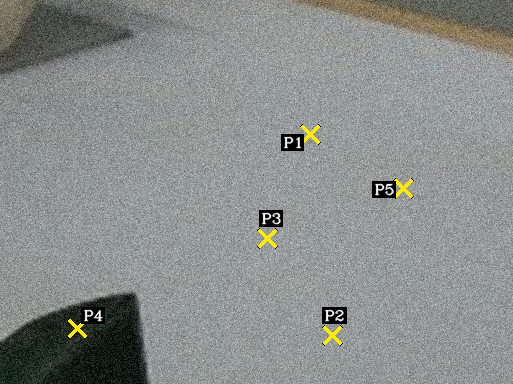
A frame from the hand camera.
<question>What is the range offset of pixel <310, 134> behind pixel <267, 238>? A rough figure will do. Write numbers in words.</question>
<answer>Eight centimetres.</answer>
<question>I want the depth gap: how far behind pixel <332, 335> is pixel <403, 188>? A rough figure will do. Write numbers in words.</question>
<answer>Eight centimetres.</answer>
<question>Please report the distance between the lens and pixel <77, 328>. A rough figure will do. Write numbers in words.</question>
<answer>Nine centimetres.</answer>
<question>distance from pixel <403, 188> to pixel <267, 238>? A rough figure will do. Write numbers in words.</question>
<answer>Six centimetres.</answer>
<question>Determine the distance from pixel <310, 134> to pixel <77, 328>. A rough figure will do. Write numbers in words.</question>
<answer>Twenty-seven centimetres.</answer>
